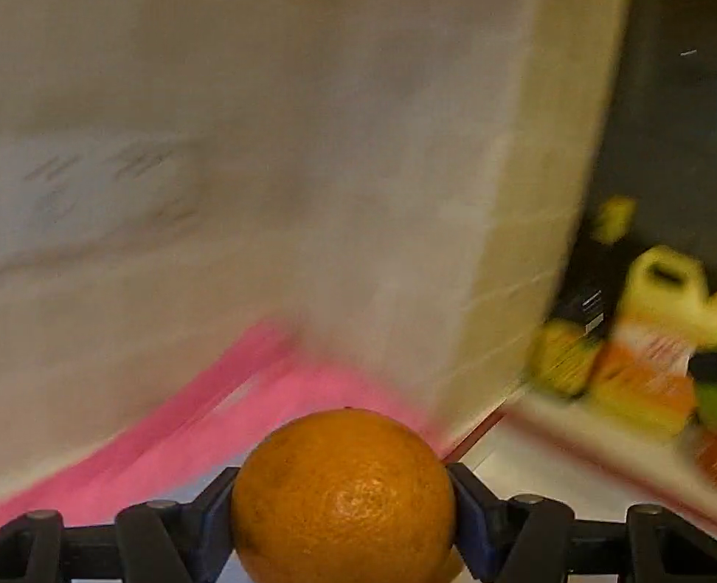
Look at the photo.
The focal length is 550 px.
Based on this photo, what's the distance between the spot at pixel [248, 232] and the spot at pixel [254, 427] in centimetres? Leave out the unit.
18.9
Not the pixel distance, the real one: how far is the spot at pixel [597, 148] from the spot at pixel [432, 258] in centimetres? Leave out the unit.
34.0
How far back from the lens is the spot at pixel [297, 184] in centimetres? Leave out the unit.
53.3
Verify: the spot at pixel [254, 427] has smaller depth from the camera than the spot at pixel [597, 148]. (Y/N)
Y
